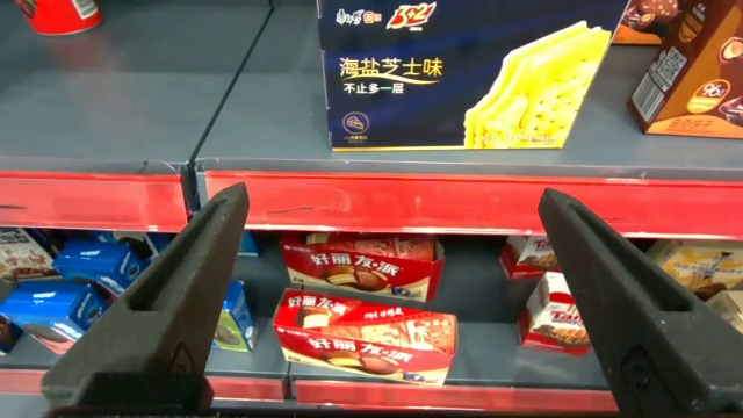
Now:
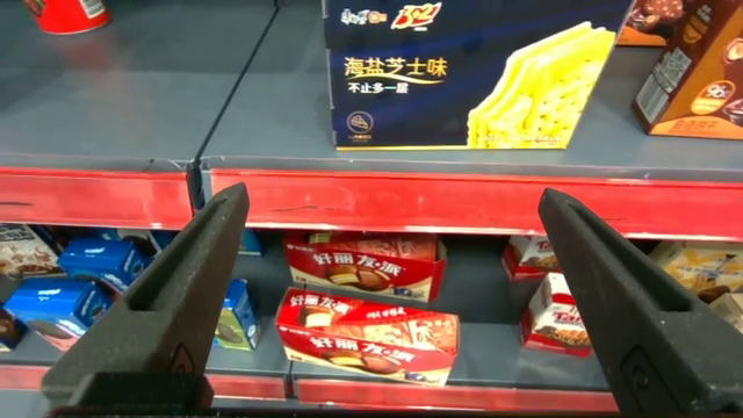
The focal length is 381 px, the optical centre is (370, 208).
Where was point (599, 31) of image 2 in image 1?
[595, 31]
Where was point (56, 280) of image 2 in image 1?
[51, 283]
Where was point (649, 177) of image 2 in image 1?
[646, 176]
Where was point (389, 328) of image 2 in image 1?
[387, 328]
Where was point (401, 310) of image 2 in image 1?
[398, 310]
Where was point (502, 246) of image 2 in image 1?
[499, 246]
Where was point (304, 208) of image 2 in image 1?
[300, 209]
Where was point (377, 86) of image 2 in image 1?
[373, 86]
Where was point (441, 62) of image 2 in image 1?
[437, 62]
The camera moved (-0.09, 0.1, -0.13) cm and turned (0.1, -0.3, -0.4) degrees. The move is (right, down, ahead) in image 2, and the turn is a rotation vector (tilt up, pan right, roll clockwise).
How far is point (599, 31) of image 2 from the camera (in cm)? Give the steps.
In image 1: (595, 31)
Lens distortion: small
With the camera's turn undone = (595, 31) rotated by (-0.1, 0.3, 0.4) degrees = (599, 33)
Disparity in y = 33 - 31 = 2 px, too small to triangulate
Depth: about 20.7 cm
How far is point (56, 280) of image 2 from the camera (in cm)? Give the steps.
In image 1: (51, 283)
Lens distortion: small
With the camera's turn undone = (51, 283) rotated by (-0.1, 0.3, 0.4) degrees = (54, 281)
Disparity in x = 54 - 56 = -2 px, too small to triangulate
Depth: about 53.1 cm
